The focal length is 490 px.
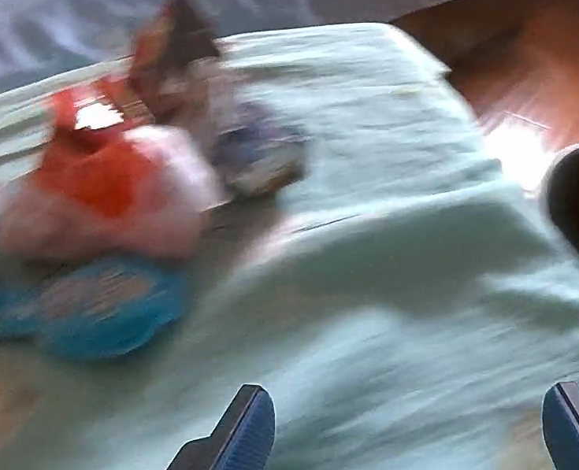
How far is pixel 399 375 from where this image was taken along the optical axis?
0.145m

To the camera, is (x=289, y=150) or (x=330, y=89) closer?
(x=289, y=150)

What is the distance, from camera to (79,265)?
0.175 meters

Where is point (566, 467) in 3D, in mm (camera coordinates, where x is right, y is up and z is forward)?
(55, -49, 81)

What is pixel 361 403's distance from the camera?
0.460ft

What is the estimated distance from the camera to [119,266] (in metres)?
0.169

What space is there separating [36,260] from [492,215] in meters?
0.194

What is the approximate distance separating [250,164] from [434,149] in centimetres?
9.1

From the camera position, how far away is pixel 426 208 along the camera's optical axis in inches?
7.40

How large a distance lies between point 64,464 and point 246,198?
0.131 meters

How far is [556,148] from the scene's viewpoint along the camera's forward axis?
3.322ft

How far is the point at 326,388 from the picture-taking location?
146 millimetres

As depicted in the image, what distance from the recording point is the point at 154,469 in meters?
0.132

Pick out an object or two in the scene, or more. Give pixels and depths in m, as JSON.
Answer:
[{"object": "teal cloth", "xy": [339, 357], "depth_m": 0.153}]

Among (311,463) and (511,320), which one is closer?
(311,463)

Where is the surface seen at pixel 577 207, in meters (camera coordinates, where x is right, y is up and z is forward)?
(0.184, 0.020, 0.274)

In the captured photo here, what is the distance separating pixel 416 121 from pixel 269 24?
1.511 ft

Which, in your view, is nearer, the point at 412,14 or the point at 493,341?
the point at 493,341
